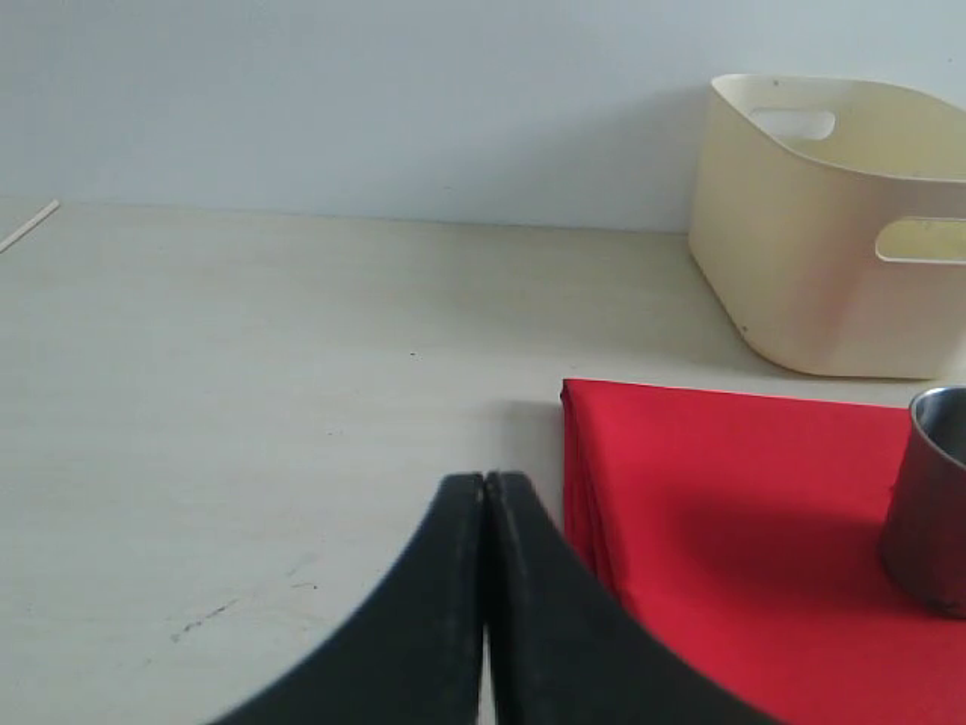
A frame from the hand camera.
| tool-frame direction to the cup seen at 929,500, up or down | down |
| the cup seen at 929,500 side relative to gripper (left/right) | right |
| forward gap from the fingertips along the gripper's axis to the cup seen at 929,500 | 0.16 metres |
